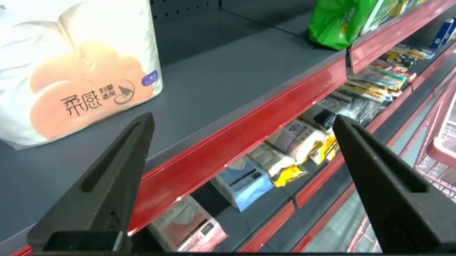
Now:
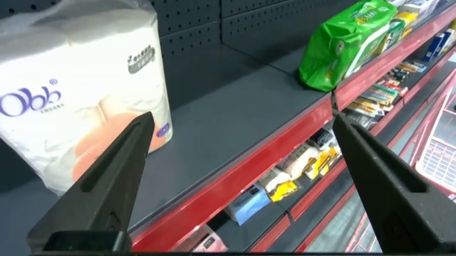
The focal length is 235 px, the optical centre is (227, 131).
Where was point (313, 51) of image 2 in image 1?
[326, 1]
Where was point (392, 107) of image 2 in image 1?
[401, 93]
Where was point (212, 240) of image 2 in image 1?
[211, 225]
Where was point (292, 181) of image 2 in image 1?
[297, 166]
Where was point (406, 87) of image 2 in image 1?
[415, 73]
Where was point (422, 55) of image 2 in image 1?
[430, 43]
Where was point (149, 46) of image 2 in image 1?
out of view
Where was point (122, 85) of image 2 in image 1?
[92, 0]
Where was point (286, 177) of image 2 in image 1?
[291, 161]
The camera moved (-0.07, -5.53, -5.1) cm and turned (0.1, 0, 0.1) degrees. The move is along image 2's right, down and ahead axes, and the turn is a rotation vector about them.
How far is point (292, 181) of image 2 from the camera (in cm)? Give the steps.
Same point in image 1: (297, 166)
Lens distortion: small
With the camera's turn undone = (297, 166) rotated by (-0.1, 0, -0.1) degrees = (297, 166)
Parallax in y = 166 - 181 = -15 px
Pixels from centre = 166 - 131 = 35 px
Depth = (focal length * move down - pixels from centre * move ahead) / parallax = (235 * (-5.53) - 35 * (-5.1)) / (-15) = (-1299.55 - (-178.5)) / (-15) = -1121.05 / (-15) = 74.7 cm
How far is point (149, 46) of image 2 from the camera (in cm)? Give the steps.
Same point in image 1: out of view, so can't triangulate
Depth by eye ≈ 23.0 cm
